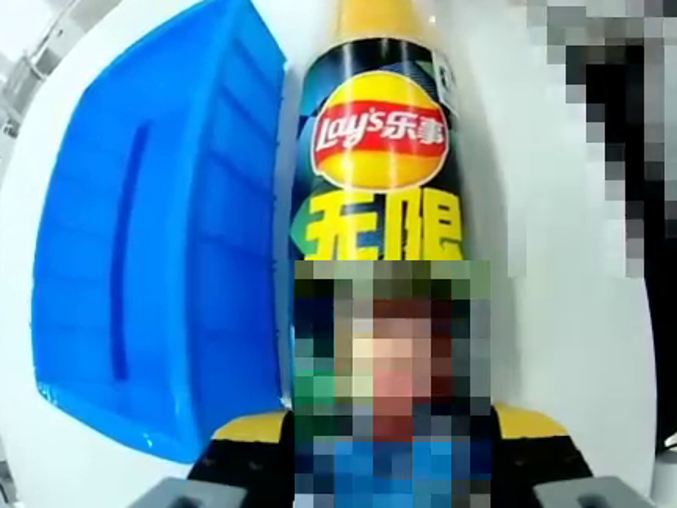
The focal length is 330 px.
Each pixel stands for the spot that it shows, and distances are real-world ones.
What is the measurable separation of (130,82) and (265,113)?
0.432ft

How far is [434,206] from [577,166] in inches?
4.11

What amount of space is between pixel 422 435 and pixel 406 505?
0.86 inches

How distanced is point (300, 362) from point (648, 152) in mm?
201

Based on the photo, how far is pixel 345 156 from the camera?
0.307 feet

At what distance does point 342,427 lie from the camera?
7.9cm

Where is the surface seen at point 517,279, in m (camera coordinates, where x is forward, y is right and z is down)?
(0.131, 0.079, 0.012)

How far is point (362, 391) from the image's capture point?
0.261 ft

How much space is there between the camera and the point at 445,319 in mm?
83

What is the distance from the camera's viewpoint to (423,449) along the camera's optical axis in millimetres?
74

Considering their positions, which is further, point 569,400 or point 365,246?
point 569,400

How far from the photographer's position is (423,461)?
73 mm

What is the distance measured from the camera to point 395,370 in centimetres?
7.9

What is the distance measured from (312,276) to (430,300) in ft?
0.106

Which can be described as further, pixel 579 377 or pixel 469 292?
pixel 579 377

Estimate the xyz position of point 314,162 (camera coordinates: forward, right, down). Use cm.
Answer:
(9.9, -0.8, -2.8)

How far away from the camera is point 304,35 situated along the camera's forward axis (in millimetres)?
209

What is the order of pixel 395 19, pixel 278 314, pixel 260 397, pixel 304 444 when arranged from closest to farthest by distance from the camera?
pixel 304 444
pixel 395 19
pixel 260 397
pixel 278 314

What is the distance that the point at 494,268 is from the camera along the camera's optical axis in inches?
5.36

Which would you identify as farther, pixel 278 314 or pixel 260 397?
pixel 278 314

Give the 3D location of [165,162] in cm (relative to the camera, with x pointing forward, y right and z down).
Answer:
(21.8, -13.2, -6.7)

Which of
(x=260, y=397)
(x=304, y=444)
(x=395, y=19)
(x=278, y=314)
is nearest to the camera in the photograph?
(x=304, y=444)
